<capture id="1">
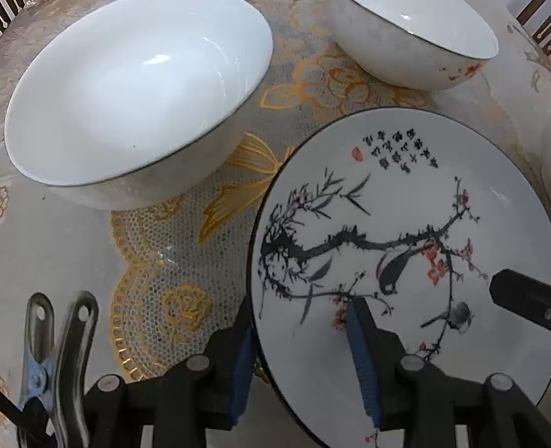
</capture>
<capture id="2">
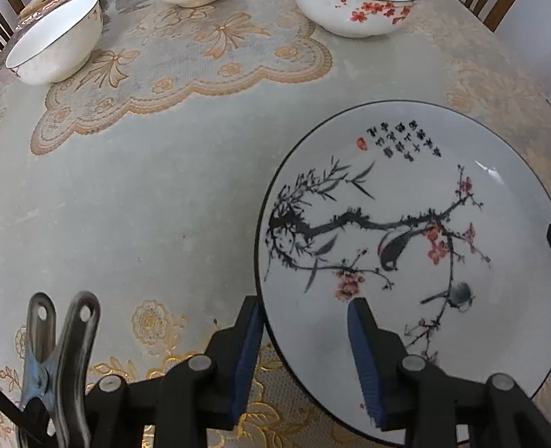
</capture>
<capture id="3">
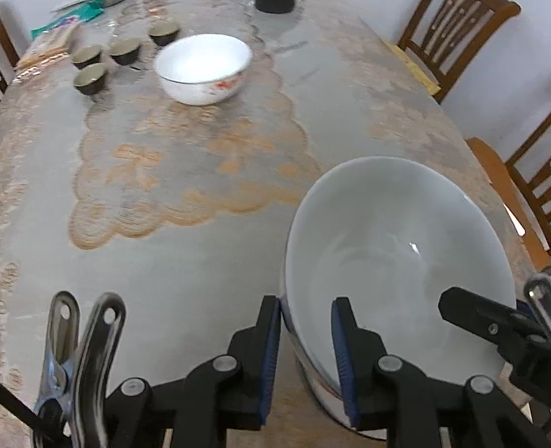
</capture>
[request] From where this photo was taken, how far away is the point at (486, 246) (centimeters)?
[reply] 13.5 centimeters.
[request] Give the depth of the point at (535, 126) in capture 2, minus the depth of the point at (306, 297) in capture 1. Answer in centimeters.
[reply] 8.4 centimeters.
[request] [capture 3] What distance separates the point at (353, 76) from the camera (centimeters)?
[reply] 44.8 centimeters.
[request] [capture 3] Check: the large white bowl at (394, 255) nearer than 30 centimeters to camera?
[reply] Yes.
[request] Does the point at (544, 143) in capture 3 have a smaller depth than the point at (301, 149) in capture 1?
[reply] No.
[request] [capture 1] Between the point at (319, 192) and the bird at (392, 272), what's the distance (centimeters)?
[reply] 5.1 centimeters.
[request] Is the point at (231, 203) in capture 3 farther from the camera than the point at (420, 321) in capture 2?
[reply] Yes.
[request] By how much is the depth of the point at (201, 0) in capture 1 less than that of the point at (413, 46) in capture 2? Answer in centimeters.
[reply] 12.5 centimeters.
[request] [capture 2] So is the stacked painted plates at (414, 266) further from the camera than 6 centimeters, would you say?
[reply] Yes.
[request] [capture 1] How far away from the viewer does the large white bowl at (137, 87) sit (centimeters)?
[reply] 15.0 centimeters.
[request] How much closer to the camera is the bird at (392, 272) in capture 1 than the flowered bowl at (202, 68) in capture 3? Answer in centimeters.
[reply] 25.6 centimeters.
